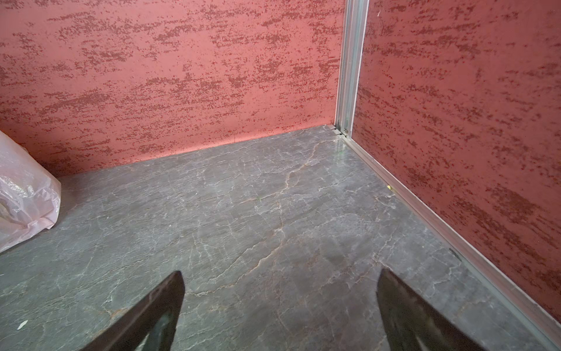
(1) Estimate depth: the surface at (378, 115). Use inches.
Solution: It's 15.6 inches away.
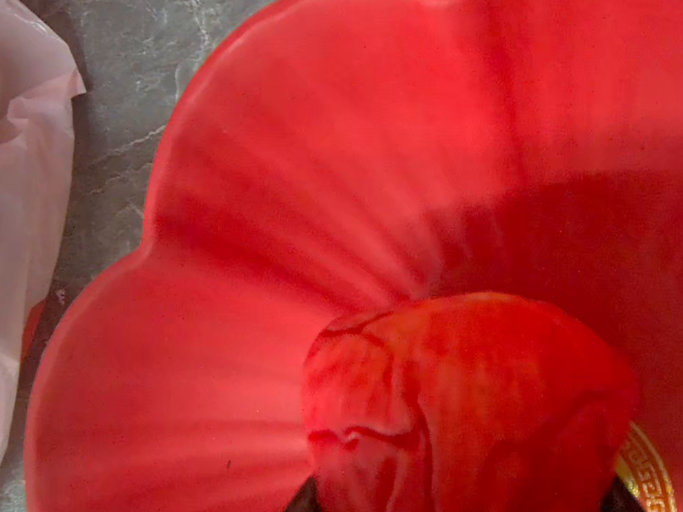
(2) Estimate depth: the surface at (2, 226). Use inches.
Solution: It's 7.2 inches away.
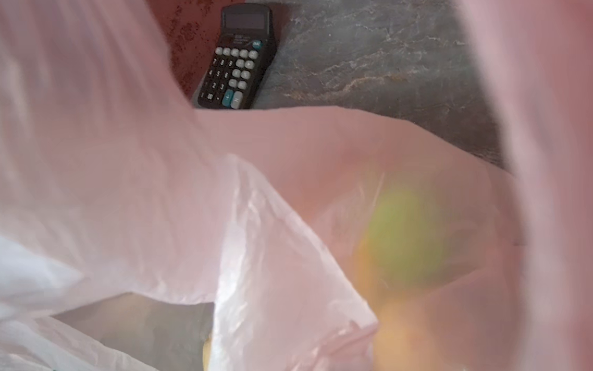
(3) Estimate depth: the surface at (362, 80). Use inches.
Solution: It's 15.4 inches away.
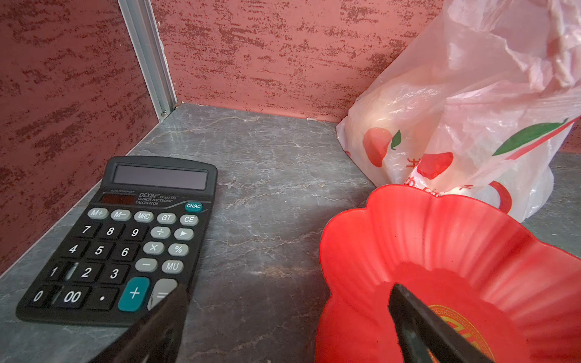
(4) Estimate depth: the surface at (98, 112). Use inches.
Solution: It's 12.0 inches away.
